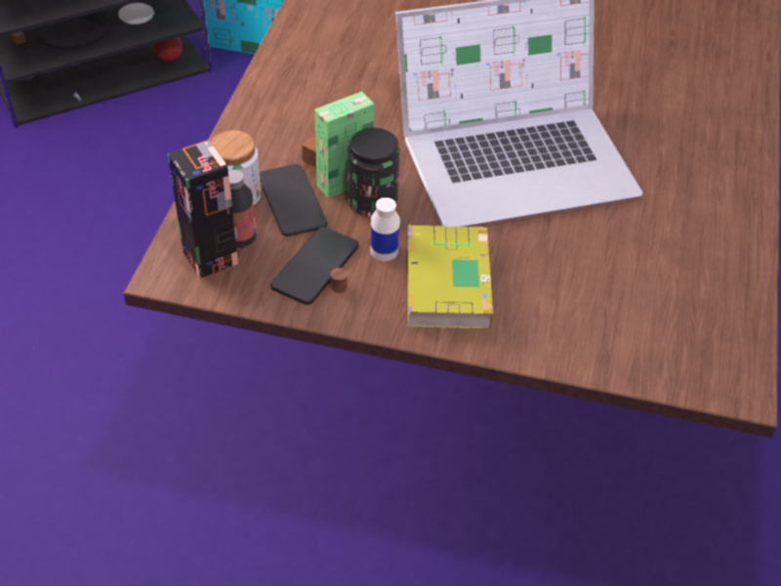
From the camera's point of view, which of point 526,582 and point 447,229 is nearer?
point 447,229

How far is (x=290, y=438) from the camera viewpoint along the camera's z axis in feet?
7.800

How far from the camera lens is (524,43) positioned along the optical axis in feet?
6.413

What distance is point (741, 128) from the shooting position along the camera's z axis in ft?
6.673

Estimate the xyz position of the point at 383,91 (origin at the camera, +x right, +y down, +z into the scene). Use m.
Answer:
(-0.014, -0.374, 2.078)

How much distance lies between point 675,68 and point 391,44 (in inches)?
21.52

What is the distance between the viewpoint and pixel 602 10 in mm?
2278

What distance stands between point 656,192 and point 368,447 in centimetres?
84.0

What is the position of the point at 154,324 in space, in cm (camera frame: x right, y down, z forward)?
(-54.3, 7.3, 257.9)

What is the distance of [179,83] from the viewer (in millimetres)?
3187

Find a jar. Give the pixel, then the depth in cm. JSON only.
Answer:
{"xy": [372, 169], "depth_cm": 176.6}

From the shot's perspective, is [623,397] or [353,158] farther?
[353,158]

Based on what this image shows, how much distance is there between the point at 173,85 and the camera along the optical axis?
3180 millimetres

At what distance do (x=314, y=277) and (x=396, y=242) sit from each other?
0.141 m

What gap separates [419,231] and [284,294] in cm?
23.8

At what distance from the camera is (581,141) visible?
1.977 meters

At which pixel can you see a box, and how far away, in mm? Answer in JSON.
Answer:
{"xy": [338, 139], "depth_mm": 1796}

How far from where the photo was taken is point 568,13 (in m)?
1.951

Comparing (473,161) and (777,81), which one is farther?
(777,81)
